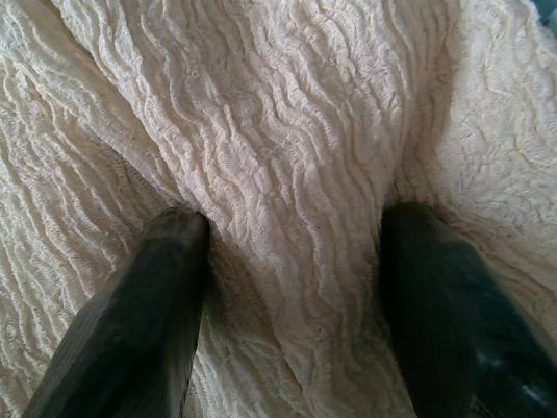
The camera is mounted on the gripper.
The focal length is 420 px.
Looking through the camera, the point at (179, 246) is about 6.9 cm away.
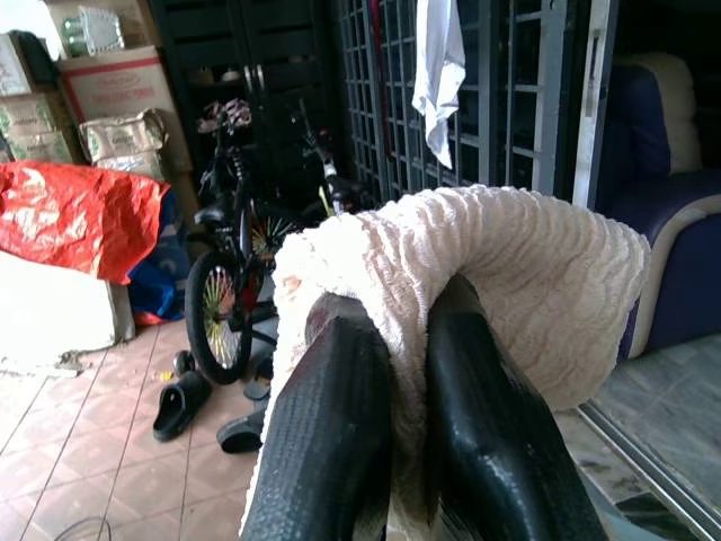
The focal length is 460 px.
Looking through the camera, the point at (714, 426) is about 103.8 cm away.
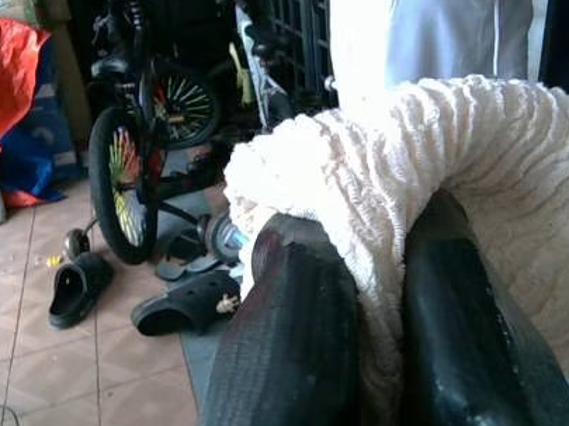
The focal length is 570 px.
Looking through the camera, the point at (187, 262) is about 154.8 cm away.
